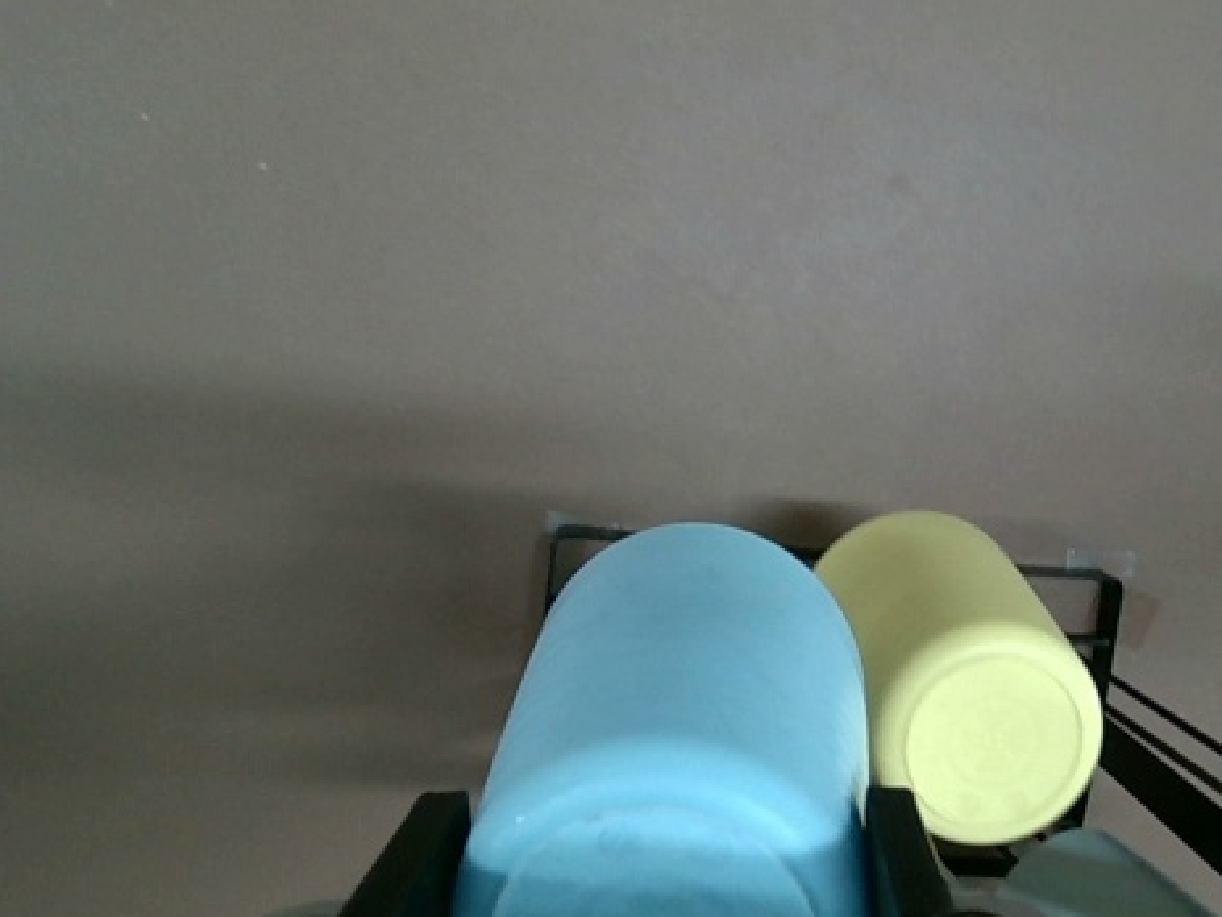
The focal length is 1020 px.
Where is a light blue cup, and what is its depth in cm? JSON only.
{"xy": [662, 910], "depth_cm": 13.1}
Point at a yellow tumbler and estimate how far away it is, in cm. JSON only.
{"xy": [978, 689], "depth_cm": 23.8}
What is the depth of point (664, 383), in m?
0.380
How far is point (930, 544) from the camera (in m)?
0.284
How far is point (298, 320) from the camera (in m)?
0.355
